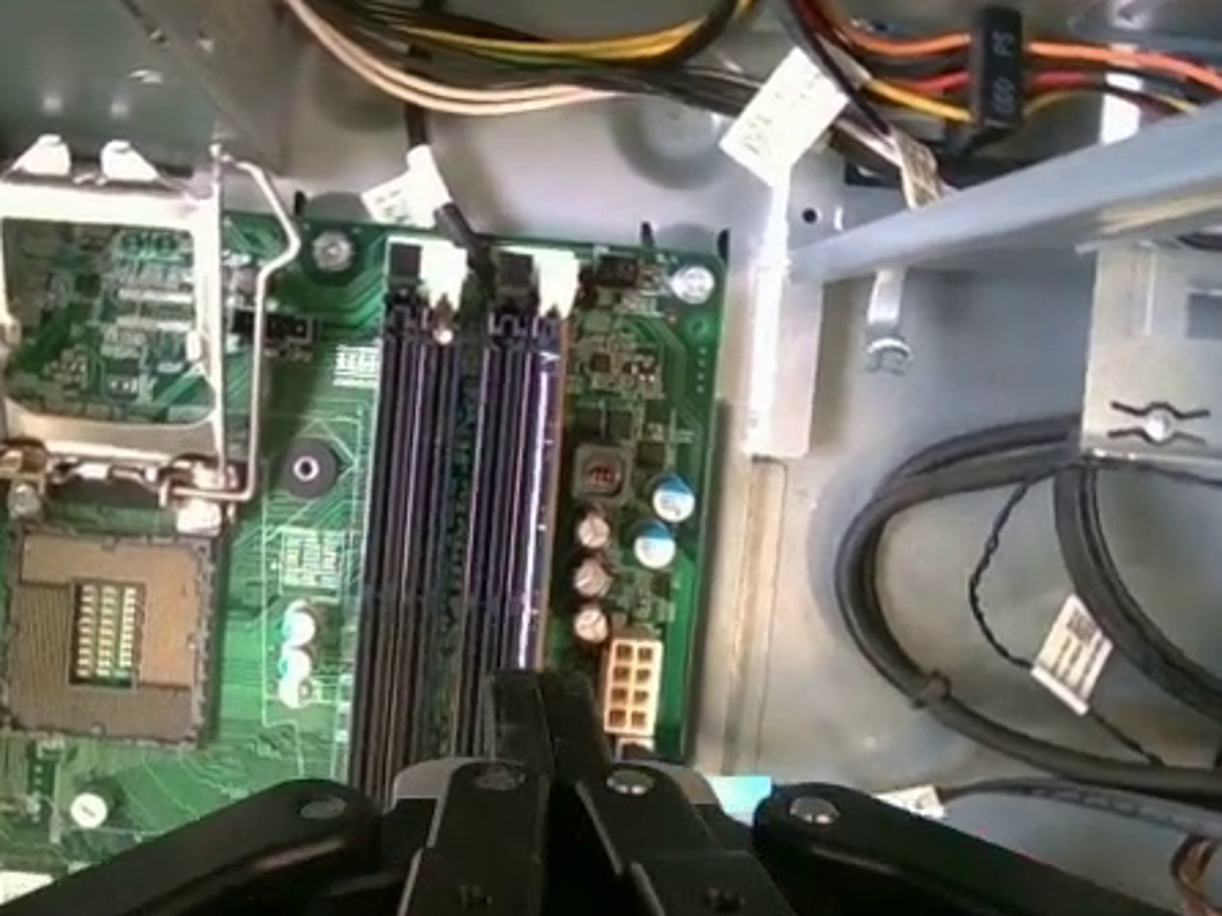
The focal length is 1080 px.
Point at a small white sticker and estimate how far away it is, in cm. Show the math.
Pixel: (799, 102)
Edge pixels: (746, 165), (821, 75)
Size in pixels = √((821 - 746)² + (165 - 75)²) = 117 px
Actual size ≈ 1.9 cm
Depth = focal length · actual size / size in pixels = 1080 · 1.9 / 117 = 17.5 cm
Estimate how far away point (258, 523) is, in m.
0.217
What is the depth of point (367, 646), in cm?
21.2
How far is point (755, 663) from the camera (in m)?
0.233
